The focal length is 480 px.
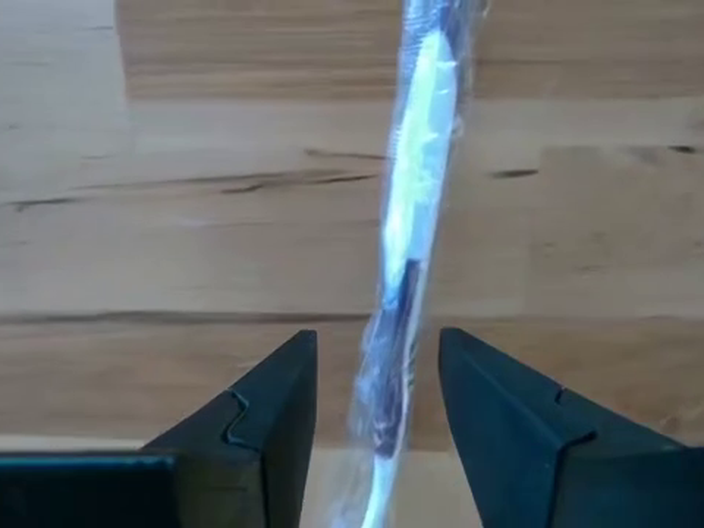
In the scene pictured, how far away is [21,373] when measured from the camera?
0.143 metres

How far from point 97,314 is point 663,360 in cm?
15.9

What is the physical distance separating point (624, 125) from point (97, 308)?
0.481ft

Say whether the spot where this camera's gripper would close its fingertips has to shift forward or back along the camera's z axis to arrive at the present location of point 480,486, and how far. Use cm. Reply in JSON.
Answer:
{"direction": "back", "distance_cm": 2.6}

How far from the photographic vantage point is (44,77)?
0.383 ft

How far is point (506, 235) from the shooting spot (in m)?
0.122

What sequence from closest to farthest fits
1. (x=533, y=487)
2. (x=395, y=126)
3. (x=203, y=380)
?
1. (x=533, y=487)
2. (x=395, y=126)
3. (x=203, y=380)

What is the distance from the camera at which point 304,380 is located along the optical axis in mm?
83

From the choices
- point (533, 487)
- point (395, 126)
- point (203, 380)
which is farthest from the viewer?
point (203, 380)

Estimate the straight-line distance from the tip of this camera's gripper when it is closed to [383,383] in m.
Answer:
0.029

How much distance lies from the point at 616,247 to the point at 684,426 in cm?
5.8

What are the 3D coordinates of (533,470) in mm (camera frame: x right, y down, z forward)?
(25, 28, 66)

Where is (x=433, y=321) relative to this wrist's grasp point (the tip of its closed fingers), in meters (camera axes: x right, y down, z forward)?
(0.014, -0.003, 0.021)

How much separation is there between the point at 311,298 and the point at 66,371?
0.264 feet

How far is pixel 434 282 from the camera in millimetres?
127

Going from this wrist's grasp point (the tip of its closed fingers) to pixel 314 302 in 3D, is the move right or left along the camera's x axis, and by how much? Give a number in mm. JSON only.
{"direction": "left", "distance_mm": 18}

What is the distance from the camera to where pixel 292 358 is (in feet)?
0.285

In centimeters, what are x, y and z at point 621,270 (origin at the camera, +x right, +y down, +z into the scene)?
(6.9, 0.2, 12.3)

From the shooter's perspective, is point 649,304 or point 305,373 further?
point 649,304

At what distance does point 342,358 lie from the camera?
0.135m

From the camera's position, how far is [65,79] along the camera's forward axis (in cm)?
11.7

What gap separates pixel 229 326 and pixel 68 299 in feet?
0.157

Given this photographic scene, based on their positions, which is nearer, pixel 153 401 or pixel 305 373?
pixel 305 373

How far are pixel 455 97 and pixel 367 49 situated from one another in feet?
0.077

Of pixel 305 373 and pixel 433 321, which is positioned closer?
pixel 305 373

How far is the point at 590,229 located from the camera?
0.120 metres

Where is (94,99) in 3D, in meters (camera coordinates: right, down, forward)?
(-0.065, -0.042, 0.118)
